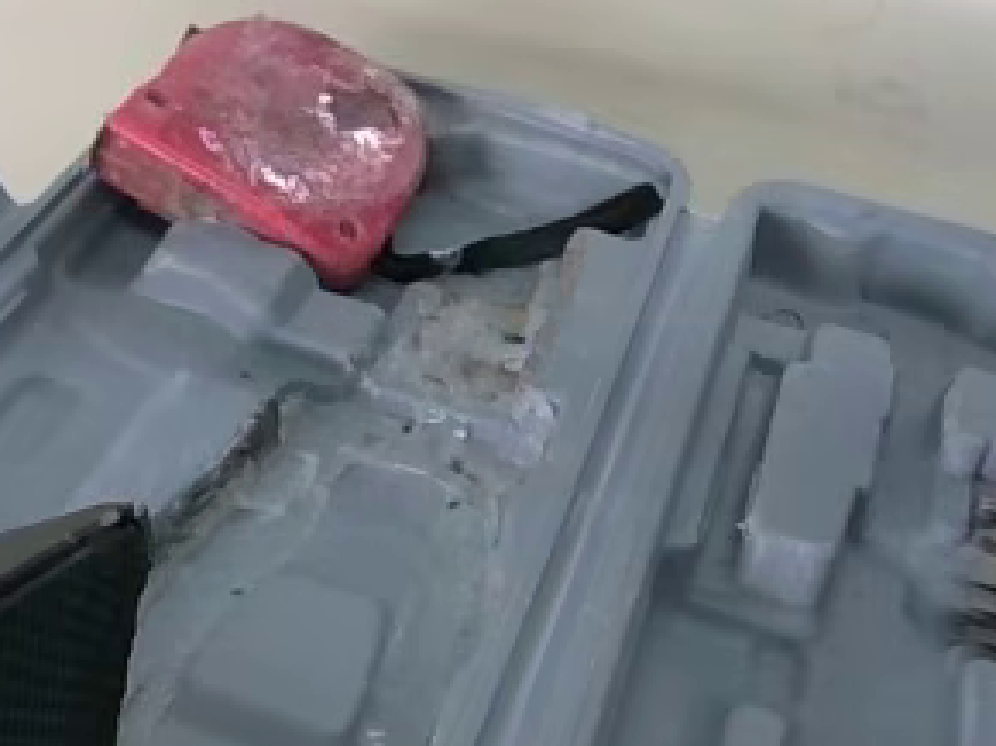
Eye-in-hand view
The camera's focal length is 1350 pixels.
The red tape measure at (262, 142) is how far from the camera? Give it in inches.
11 in
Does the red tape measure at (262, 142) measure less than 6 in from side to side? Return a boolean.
true
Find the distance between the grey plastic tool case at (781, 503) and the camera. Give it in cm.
23 cm
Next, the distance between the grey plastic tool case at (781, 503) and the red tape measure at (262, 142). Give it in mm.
130 mm
